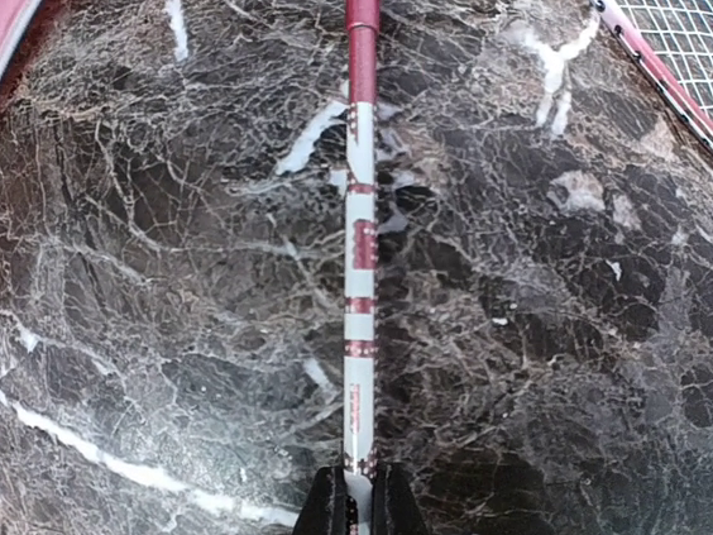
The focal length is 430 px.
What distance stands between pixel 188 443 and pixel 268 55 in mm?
111

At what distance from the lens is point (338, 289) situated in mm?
104

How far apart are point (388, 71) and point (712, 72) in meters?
0.11

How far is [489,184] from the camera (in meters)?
0.11

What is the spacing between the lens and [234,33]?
11.8 centimetres

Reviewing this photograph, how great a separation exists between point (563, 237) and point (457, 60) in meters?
0.06

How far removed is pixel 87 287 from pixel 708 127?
192 millimetres

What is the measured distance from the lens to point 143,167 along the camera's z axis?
0.11m

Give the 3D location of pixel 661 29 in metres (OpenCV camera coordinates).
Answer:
(0.104, -0.081, 0.107)

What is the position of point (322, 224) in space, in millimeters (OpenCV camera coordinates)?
(-8, -11, 107)

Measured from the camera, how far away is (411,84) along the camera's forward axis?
11.1 centimetres

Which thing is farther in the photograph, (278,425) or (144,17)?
(144,17)

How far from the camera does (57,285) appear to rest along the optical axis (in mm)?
110

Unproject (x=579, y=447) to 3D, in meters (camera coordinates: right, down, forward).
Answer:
(0.057, 0.046, 0.094)

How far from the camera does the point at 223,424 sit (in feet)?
0.33

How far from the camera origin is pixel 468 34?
0.11 m

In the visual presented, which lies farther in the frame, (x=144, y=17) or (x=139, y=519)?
(x=144, y=17)

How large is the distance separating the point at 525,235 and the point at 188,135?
95 mm

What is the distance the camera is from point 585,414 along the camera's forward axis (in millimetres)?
95

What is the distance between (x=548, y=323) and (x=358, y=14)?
0.312ft
